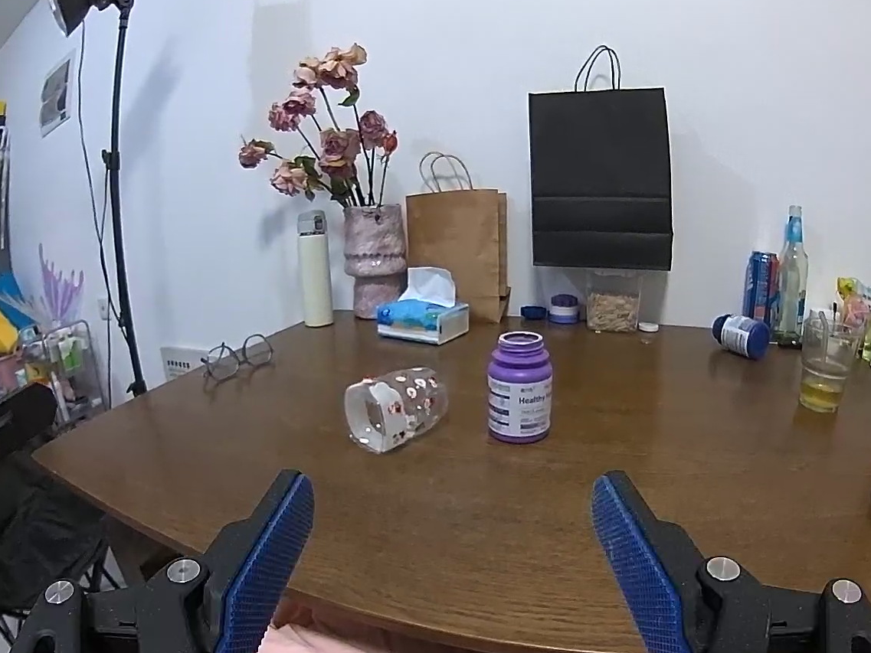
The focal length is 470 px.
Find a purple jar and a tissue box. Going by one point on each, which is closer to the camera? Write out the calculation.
Purple jar: at (518, 373), depth ≈ 43.2 cm
Tissue box: at (445, 324), depth ≈ 79.1 cm
Depths: 43.2 < 79.1
Closer: purple jar
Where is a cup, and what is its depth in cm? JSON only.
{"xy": [828, 345], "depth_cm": 44.6}
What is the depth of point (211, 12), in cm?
100.3
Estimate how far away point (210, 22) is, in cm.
101.4
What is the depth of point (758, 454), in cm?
39.1
